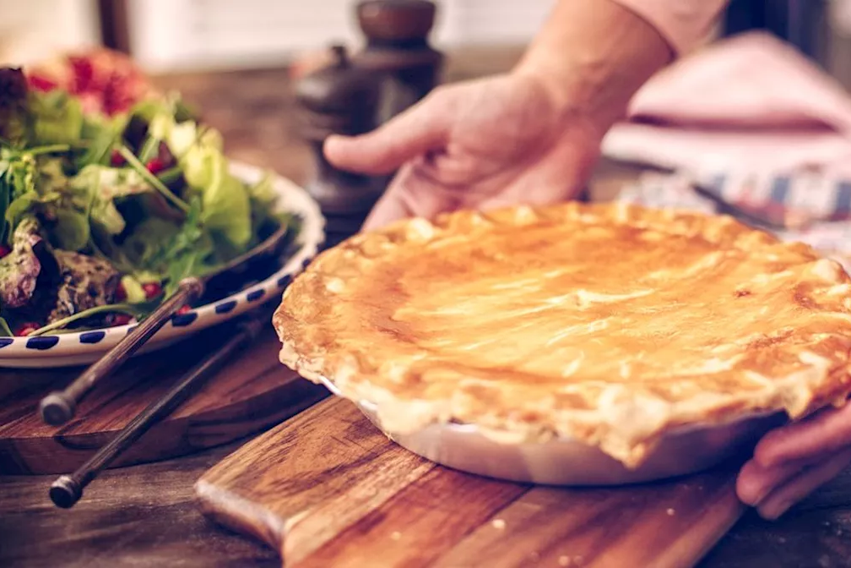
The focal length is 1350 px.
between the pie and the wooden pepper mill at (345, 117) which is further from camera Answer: the wooden pepper mill
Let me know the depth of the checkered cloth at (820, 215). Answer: 0.830 m
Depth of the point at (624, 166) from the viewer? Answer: 0.994 m
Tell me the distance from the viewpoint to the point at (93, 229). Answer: 0.645 m
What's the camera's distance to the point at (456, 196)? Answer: 0.750 m
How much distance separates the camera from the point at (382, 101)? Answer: 0.776 m
